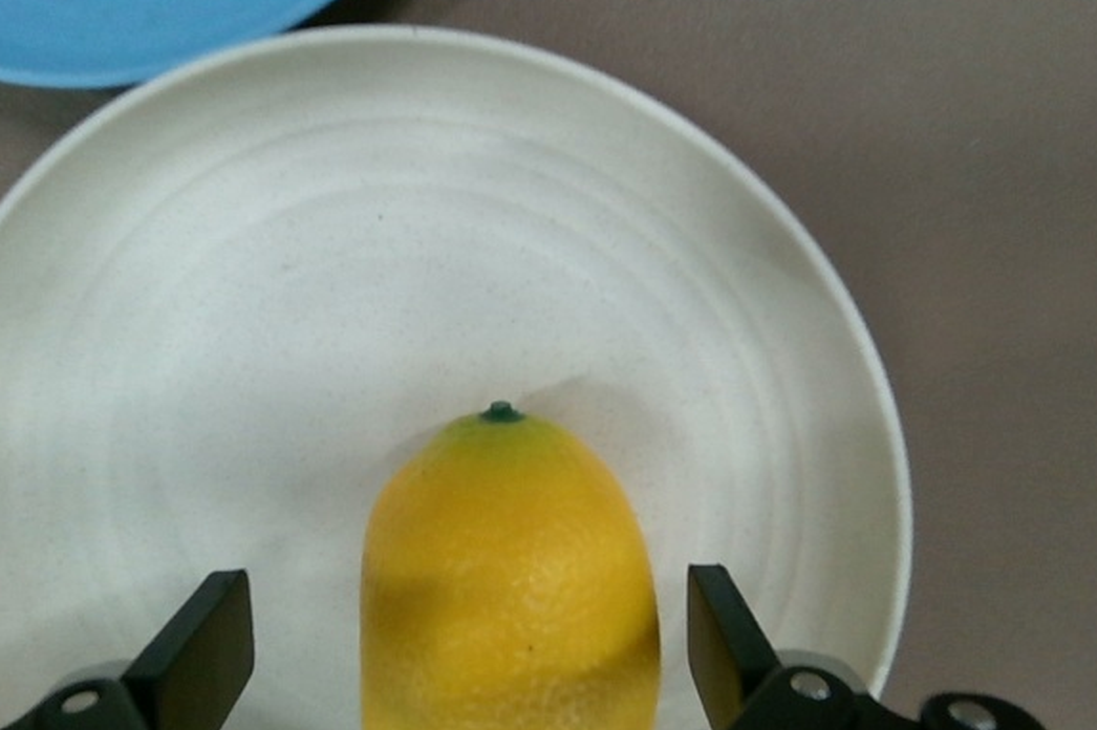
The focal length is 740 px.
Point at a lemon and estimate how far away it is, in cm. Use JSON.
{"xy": [509, 595], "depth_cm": 12.5}
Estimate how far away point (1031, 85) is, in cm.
16.4
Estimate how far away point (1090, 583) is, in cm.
18.2
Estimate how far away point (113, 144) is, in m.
0.14
